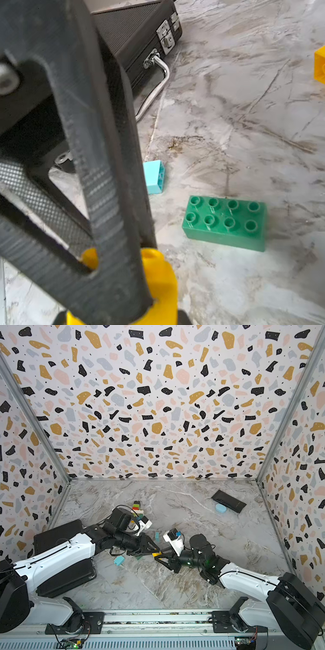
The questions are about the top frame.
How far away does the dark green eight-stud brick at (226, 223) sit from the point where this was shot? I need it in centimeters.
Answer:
approximately 23.6 centimeters
